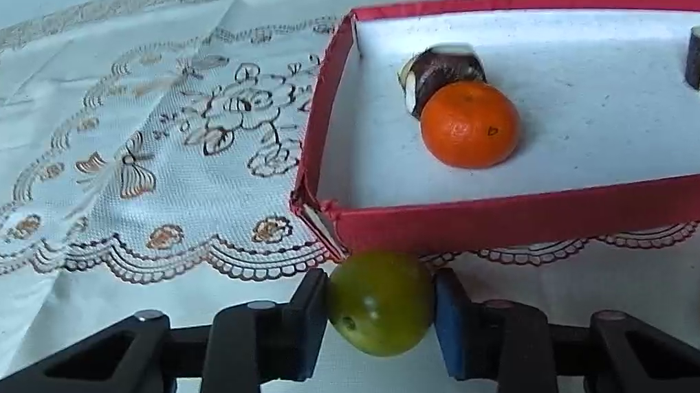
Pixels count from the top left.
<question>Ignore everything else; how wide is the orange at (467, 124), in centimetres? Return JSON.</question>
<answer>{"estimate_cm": 4.5}</answer>
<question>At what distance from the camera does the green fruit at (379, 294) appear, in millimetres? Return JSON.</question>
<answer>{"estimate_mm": 135}</answer>
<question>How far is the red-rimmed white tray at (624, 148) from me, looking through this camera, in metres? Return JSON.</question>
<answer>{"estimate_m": 0.236}</answer>
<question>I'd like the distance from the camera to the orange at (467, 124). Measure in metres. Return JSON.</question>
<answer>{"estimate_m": 0.219}</answer>
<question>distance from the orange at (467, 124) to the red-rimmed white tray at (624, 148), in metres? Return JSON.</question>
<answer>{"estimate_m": 0.086}</answer>
